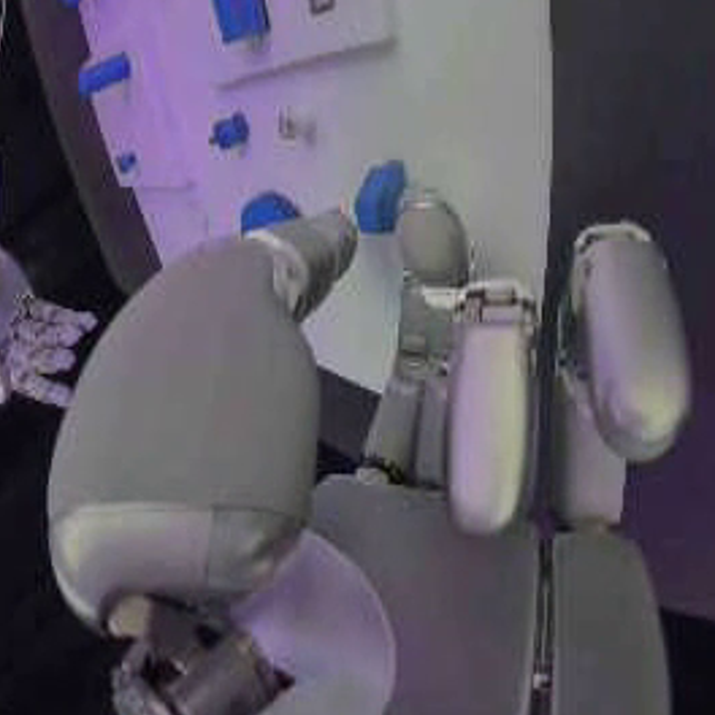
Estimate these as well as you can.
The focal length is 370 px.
In terms of distance to the camera, which is greater: the point at column 372, row 12 or the point at column 342, row 98?
(A) the point at column 372, row 12
(B) the point at column 342, row 98
Answer: B
In this picture, how far from the camera is the point at column 502, row 125?
(A) 10.5 cm
(B) 15.4 cm
Answer: A
What is the distance between the point at column 399, row 39 and the point at column 556, row 142, measured point to point?
(A) 2.0 cm
(B) 6.1 cm
(C) 3.5 cm
Answer: B
Checking: how far is the point at column 399, row 39 from my camera right now?
(A) 4.8 cm
(B) 10.5 cm
(C) 23.1 cm
Answer: B
the depth at the point at column 320, row 14?
(A) 10.8 cm
(B) 6.3 cm
Answer: A
Is the point at column 556, row 142 nearer to the point the photo was taken from than the point at column 112, row 50?
(A) Yes
(B) No
Answer: A
